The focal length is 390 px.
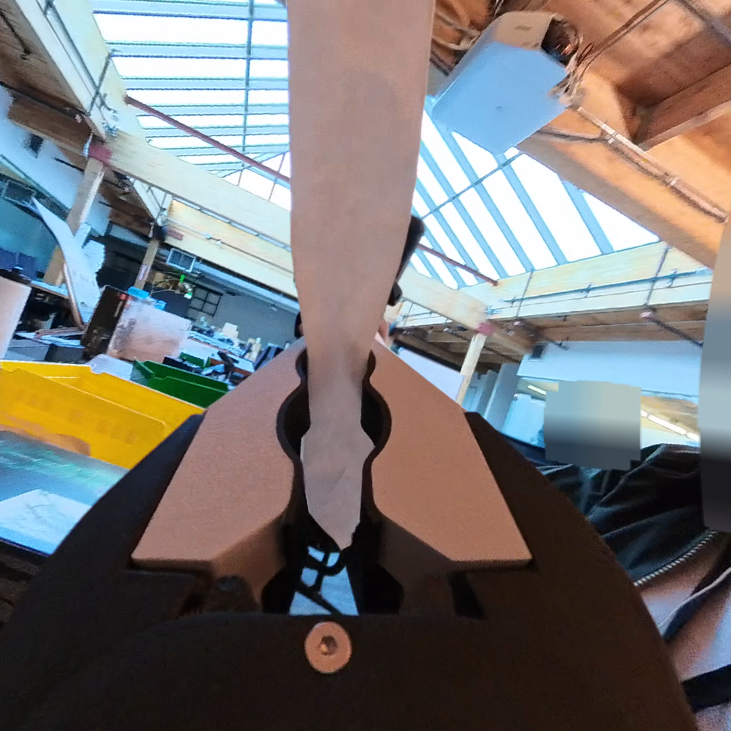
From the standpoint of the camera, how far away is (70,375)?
0.727 metres

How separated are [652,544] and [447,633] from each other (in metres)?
0.397

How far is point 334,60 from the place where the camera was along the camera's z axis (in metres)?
0.085

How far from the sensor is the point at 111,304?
1.289 metres

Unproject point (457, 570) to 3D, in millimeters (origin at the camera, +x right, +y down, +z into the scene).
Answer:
(14, 33, 63)

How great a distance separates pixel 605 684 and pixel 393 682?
27 mm

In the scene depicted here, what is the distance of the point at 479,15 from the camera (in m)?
2.456

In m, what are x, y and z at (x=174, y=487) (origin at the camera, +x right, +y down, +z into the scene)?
(-0.037, 0.024, 0.074)

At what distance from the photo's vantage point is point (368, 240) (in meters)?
0.100

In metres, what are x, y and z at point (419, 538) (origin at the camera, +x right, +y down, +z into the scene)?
(0.009, 0.029, 0.067)

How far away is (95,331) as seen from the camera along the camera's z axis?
127.6cm

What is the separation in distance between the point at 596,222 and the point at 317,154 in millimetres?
6061

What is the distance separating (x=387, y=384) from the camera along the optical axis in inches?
4.14

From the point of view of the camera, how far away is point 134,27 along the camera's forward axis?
476.6 cm

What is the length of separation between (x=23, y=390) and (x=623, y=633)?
759 mm

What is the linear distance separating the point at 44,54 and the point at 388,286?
20.731 feet

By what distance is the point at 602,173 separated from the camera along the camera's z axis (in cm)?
289.1
